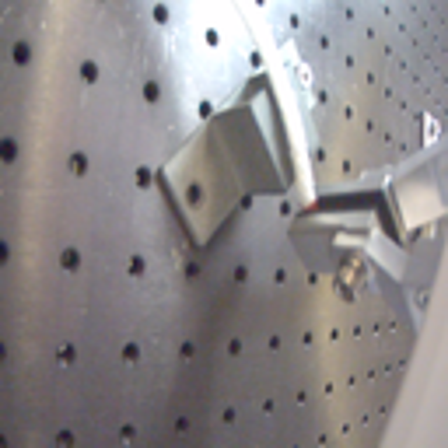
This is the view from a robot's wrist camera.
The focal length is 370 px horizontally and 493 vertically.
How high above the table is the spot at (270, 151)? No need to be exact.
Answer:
3 centimetres
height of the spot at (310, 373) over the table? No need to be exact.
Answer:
0 centimetres
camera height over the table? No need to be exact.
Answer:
13 centimetres
